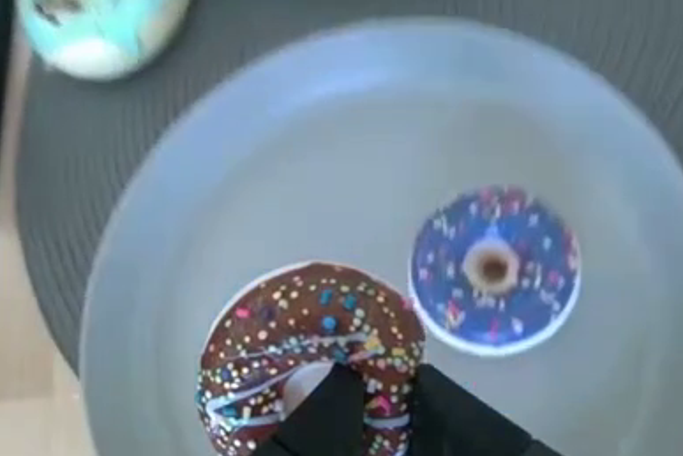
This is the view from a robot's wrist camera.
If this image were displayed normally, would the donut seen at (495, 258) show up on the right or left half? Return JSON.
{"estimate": "right"}
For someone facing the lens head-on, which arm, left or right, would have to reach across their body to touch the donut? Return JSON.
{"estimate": "right"}
